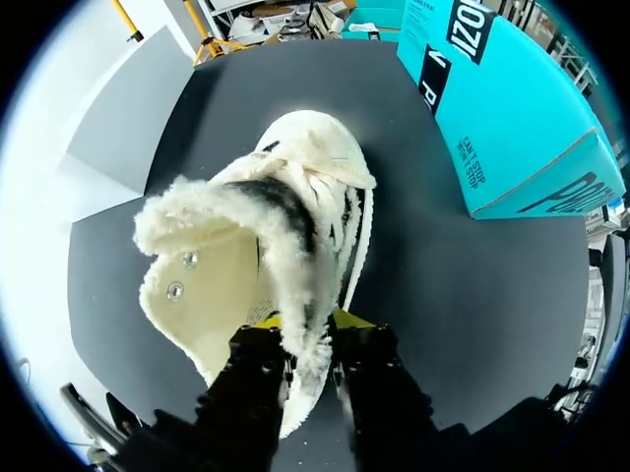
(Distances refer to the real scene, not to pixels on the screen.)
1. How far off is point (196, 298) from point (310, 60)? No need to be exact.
About 328 millimeters
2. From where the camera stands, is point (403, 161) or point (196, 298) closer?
Point (196, 298)
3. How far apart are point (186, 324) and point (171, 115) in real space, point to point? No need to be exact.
About 334 millimeters
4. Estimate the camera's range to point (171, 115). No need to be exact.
About 236 millimeters
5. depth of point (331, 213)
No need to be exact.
About 96 millimeters
